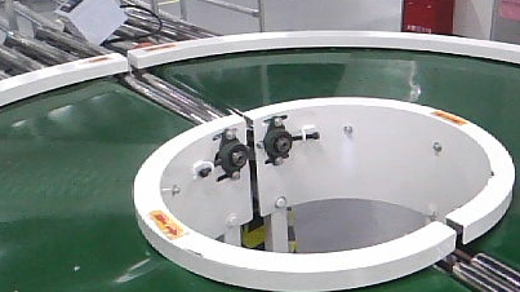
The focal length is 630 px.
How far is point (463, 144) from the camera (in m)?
1.207
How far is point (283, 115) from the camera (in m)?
1.310
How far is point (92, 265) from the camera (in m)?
0.903
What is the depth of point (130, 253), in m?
0.922
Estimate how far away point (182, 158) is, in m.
1.130
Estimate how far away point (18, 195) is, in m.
1.058
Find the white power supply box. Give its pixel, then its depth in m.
(96, 12), 2.005 m
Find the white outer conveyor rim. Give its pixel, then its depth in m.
(412, 47), 1.795 m
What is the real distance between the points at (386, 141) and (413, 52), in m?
0.526
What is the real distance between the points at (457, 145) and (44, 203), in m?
0.739
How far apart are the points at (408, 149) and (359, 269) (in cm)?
55.0
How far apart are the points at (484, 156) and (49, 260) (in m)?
0.725
